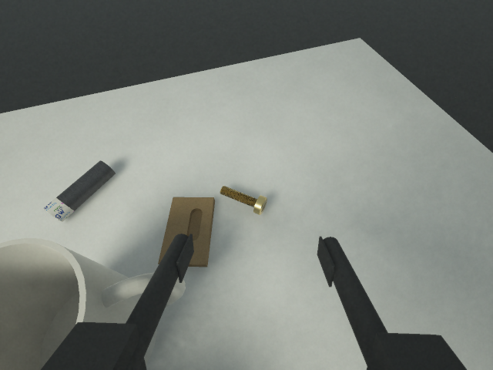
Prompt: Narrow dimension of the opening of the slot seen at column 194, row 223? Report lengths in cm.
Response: 1.2

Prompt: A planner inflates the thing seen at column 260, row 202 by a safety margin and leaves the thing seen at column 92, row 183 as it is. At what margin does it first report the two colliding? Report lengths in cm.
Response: 12.4

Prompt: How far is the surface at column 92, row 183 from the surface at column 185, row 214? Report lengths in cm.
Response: 10.7

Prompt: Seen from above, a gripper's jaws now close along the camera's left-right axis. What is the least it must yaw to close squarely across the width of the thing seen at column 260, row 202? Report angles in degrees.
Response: 62

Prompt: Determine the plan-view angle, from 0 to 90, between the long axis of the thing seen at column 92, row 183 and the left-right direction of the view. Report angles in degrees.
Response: 58

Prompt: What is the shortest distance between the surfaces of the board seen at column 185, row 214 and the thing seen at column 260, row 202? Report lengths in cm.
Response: 0.7

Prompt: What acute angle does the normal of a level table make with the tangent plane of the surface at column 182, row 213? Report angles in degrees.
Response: 90

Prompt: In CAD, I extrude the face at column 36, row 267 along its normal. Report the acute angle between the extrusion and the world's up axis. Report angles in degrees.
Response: 90

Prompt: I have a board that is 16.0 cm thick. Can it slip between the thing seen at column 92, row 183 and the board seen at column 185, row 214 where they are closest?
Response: No

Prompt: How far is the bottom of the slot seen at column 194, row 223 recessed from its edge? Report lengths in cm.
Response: 0.6

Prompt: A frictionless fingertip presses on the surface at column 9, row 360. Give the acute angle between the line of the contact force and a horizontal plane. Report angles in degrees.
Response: 0

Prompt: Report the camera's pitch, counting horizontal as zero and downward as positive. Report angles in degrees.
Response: 57

